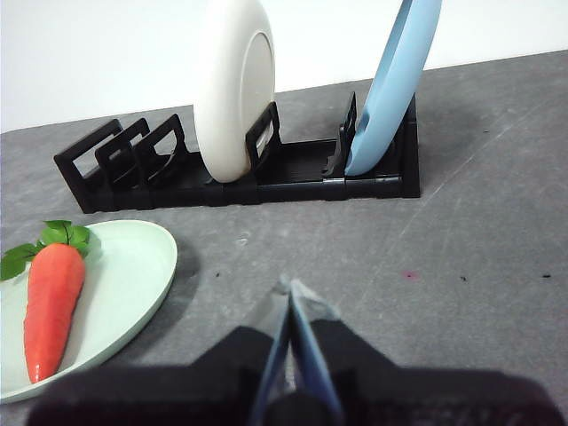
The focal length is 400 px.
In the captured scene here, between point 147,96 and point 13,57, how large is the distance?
0.954ft

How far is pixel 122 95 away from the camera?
839mm

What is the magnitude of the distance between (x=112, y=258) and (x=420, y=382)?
0.393m

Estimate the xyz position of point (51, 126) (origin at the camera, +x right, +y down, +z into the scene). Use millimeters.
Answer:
(-535, -191, 900)

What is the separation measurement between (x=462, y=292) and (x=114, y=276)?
29.6 centimetres

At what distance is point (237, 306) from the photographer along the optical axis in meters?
0.310

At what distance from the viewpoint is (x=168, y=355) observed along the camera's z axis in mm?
283

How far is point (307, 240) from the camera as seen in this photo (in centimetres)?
36.2

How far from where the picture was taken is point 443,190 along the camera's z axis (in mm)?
384

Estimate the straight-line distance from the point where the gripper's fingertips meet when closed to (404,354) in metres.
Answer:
0.146

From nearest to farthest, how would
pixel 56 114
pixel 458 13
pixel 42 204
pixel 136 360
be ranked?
pixel 136 360, pixel 42 204, pixel 458 13, pixel 56 114

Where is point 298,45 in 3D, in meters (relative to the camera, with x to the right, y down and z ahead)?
(0.013, -0.298, 0.719)

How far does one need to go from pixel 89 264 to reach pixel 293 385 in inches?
10.32

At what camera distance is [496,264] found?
0.290 metres

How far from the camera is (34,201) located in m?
0.559

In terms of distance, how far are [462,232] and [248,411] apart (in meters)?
0.302

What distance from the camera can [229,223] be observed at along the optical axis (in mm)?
412

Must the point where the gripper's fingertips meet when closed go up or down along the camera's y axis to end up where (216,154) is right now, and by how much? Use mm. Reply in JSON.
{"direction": "up", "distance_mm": 81}

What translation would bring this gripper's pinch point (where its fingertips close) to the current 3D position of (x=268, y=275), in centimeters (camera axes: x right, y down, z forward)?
(-1.9, 2.7, 19.9)

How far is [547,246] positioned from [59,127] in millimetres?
932

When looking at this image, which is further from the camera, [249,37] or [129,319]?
[249,37]

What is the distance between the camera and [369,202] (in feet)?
1.288

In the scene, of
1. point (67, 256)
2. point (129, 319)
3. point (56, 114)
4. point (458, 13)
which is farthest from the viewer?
point (56, 114)

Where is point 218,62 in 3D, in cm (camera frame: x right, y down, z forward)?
(-6.1, -12.5, 33.7)

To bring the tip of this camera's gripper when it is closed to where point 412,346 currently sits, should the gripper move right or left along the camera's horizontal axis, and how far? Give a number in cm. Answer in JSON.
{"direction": "right", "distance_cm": 7.5}

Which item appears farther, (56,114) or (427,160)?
(56,114)

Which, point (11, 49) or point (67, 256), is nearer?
point (67, 256)
